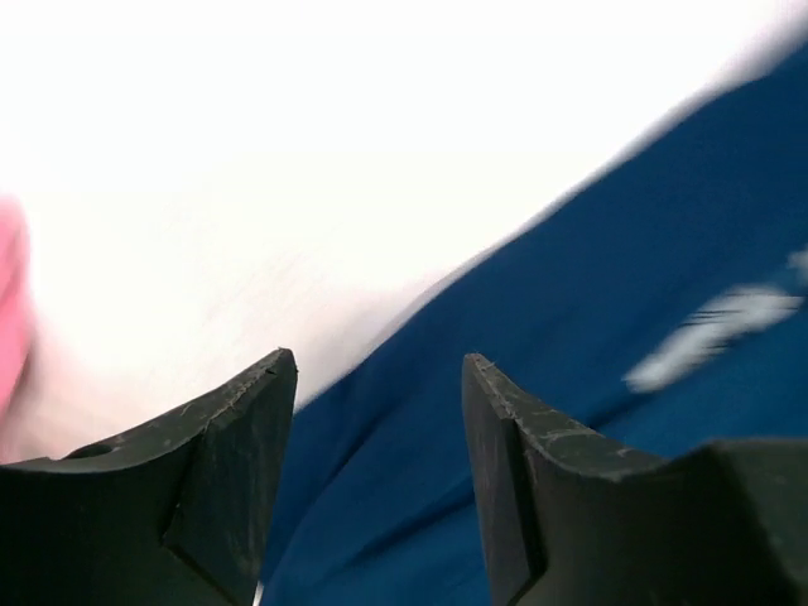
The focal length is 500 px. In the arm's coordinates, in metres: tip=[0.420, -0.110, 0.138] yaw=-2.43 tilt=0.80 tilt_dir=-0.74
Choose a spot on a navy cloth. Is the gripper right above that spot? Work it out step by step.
Navy cloth: at (700, 217)
Where the gripper would land: (413, 320)
Error right in the picture ≈ 0.135 m
Error up in the picture ≈ 0.050 m
Picture right, in the arm's axes = (cos(yaw), sin(yaw)) = (cos(-2.43), sin(-2.43)) = (-0.757, -0.653)
Picture up, in the arm's axes = (-sin(yaw), cos(yaw)) = (0.653, -0.757)
Move = error right × picture right + error up × picture up = 0.135 × (-0.757, -0.653) + 0.050 × (0.653, -0.757) = (-0.070, -0.126) m
Goal = tip + move = (0.420, -0.110) + (-0.070, -0.126) = (0.350, -0.236) m
Length of the move = √((-0.070)² + (-0.126)²) = 0.144 m
Lined up (within 0.02 m)? 0.144 ≥ 0.02, so no
